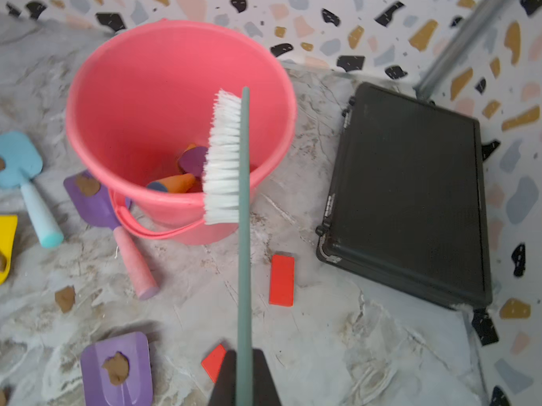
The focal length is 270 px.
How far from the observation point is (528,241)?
390 millimetres

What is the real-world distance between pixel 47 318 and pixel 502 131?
0.682 metres

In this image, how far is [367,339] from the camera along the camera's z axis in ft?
1.166

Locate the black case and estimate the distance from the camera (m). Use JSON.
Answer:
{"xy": [404, 191], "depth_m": 0.390}

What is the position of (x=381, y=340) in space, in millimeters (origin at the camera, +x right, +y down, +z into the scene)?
(142, 168, 358)

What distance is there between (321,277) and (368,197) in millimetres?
120

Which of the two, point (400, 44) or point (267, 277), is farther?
point (400, 44)

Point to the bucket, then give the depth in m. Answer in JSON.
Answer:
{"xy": [124, 100], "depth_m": 0.284}

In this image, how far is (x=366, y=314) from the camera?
0.369 metres

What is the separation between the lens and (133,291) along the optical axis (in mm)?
324

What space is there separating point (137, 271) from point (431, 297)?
378 millimetres

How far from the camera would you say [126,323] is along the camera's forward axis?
30.7cm

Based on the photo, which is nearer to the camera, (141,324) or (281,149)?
(281,149)

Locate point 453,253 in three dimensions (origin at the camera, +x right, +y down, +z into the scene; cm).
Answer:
(22.8, 6.0, 36.1)

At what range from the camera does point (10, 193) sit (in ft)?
1.134

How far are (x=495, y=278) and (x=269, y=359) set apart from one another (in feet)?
1.151

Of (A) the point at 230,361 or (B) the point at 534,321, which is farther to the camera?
(B) the point at 534,321

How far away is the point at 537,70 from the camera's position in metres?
0.418

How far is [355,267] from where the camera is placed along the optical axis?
361 millimetres
